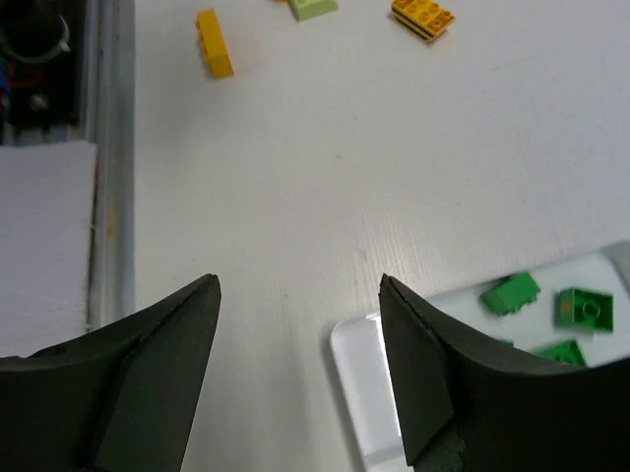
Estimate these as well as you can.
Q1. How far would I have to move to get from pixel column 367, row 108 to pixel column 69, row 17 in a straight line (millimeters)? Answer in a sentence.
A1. A string stretched from pixel column 367, row 108 to pixel column 69, row 17 would measure 360 mm.

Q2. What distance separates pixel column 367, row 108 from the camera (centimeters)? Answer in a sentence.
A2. Measured from the camera, pixel column 367, row 108 is 39.5 cm away.

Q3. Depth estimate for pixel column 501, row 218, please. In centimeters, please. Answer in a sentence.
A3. The distance from the camera to pixel column 501, row 218 is 35.4 cm.

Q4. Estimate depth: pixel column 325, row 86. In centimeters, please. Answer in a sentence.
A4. Pixel column 325, row 86 appears at a camera distance of 40.5 cm.

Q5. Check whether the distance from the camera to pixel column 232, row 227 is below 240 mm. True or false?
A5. False

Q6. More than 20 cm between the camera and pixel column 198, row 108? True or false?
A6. True

